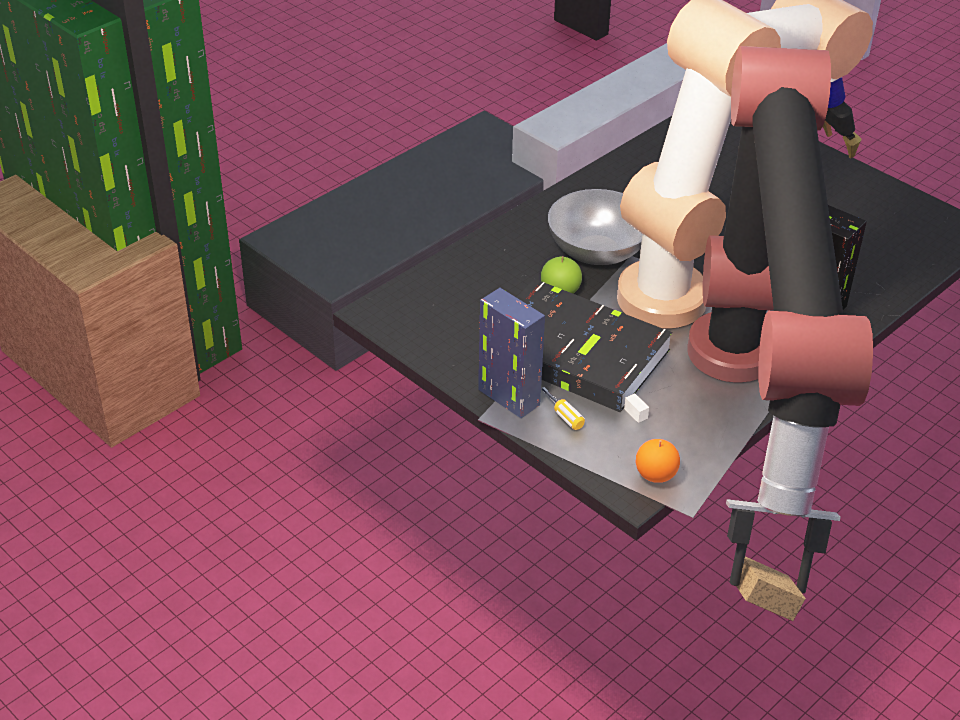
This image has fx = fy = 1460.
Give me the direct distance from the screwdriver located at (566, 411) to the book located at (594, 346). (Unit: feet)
0.4 feet

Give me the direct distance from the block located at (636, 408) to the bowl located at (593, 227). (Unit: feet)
1.5 feet

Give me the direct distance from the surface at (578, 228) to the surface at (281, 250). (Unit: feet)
3.6 feet

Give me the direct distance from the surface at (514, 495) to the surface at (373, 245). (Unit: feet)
2.3 feet

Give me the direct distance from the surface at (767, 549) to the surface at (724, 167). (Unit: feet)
2.7 feet

